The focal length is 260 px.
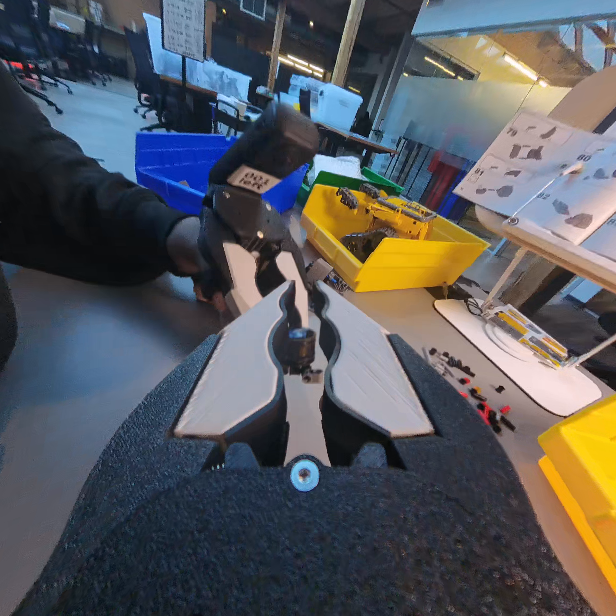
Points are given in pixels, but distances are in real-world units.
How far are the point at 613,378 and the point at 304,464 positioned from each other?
7.668 ft

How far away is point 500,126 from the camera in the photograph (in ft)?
11.831

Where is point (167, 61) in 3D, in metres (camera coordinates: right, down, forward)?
(-1.120, -1.969, 2.061)

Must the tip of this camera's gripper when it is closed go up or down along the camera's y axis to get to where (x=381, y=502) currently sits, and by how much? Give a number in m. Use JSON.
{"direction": "down", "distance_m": 0.050}

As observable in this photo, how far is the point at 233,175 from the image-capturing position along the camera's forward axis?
214 mm

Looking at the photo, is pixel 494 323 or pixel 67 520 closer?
pixel 67 520

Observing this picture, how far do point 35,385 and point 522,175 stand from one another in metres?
0.585

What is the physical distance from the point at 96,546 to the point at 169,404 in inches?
1.14

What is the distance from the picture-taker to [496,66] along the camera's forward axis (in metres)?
3.786

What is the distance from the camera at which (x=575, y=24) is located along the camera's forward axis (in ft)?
9.836

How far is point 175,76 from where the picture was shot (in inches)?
84.09

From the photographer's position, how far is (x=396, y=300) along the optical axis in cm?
43.6

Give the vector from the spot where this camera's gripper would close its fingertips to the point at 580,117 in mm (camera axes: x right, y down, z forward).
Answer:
(358, -236, 187)

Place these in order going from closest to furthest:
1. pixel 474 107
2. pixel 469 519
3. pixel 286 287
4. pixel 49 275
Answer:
pixel 469 519 < pixel 286 287 < pixel 49 275 < pixel 474 107

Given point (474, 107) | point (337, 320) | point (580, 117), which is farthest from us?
point (474, 107)

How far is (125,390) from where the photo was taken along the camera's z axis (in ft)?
0.670

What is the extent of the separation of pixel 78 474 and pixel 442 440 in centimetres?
21.0

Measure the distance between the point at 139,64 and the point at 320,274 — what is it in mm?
4200

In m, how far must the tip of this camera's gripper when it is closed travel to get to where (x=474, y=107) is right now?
5.402

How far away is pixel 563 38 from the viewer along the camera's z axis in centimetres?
318.7

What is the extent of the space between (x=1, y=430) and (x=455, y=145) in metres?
5.483

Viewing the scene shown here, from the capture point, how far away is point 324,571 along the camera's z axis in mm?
40

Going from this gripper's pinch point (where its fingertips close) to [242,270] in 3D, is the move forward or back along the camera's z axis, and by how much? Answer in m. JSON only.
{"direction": "forward", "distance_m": 0.046}

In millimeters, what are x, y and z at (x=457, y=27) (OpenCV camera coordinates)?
(2285, -4273, 3936)

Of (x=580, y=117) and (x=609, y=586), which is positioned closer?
(x=609, y=586)

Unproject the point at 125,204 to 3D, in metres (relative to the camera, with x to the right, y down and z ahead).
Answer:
(-0.184, -0.105, 0.261)

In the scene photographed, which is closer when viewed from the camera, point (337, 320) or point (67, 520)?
point (337, 320)
